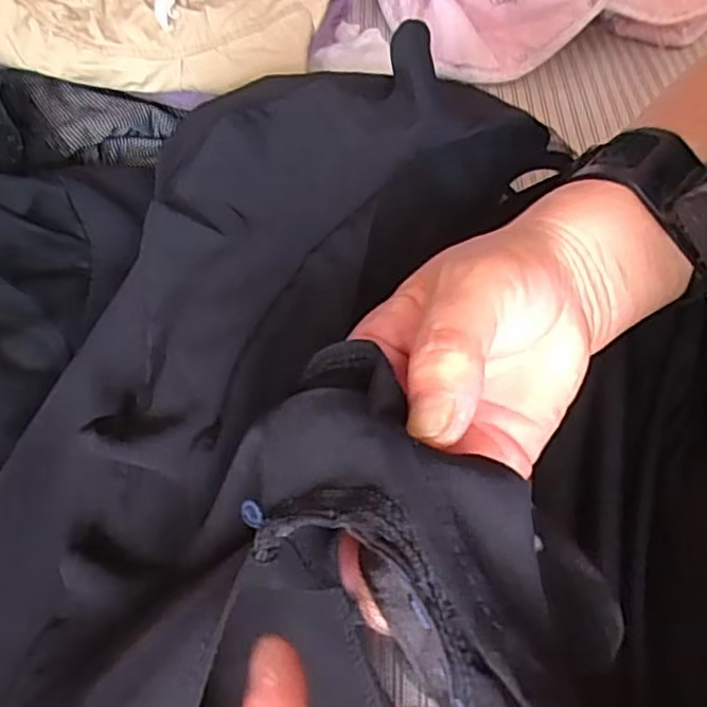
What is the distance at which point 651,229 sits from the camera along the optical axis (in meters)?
0.259

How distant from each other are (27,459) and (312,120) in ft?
0.727

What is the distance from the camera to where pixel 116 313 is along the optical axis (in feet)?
1.144

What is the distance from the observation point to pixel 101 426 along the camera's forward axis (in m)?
0.315

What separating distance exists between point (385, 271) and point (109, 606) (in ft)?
0.632

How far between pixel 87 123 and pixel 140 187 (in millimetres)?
73

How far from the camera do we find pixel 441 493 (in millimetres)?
163

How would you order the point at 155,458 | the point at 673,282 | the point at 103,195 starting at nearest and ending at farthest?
the point at 673,282 → the point at 155,458 → the point at 103,195

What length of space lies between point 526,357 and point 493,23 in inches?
20.54

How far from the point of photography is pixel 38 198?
0.403m

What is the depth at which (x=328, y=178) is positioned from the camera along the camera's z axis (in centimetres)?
30.7

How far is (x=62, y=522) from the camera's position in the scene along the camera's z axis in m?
0.352

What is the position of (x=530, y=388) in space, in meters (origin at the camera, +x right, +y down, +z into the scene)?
(0.060, 0.012, 0.237)

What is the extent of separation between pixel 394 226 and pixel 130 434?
14.8 centimetres

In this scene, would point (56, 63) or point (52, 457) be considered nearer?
point (52, 457)

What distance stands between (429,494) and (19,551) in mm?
261

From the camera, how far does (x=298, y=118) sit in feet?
1.081

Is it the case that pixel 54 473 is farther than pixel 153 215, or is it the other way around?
pixel 54 473

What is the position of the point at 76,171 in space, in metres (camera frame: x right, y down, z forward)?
(-0.173, -0.114, 0.420)

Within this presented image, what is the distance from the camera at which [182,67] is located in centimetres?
47.0

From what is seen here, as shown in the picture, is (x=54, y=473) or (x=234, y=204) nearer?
(x=234, y=204)

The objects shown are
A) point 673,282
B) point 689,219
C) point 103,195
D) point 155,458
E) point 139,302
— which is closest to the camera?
point 689,219

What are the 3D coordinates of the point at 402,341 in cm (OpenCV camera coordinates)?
(1.5, -0.4, 21.8)
